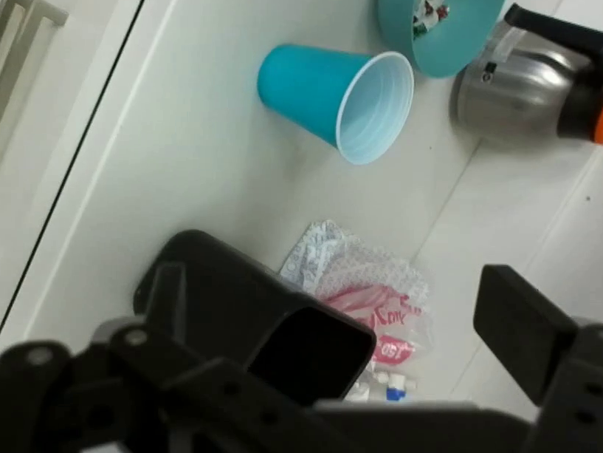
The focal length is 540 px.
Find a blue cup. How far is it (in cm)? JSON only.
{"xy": [339, 92], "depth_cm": 43.2}
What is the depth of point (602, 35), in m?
0.591
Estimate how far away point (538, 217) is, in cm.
81.1
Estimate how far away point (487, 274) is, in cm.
15.5
